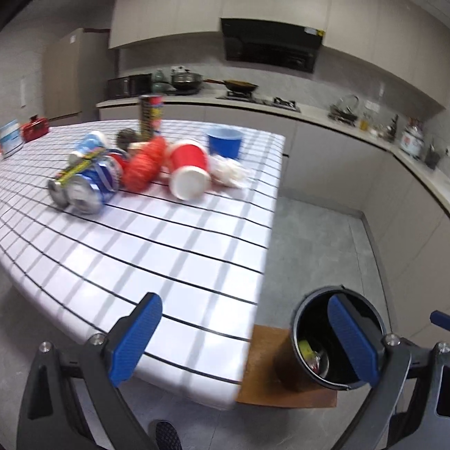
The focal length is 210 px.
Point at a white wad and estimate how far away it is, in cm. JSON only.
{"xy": [232, 171], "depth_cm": 29.3}
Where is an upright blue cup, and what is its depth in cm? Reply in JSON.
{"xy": [224, 140], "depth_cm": 34.9}
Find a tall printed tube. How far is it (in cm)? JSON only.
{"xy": [150, 113], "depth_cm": 31.7}
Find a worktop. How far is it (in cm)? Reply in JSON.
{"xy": [166, 242], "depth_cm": 21.3}
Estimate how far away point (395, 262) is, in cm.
110.2
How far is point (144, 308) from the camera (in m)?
0.087
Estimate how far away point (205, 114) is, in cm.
144.7
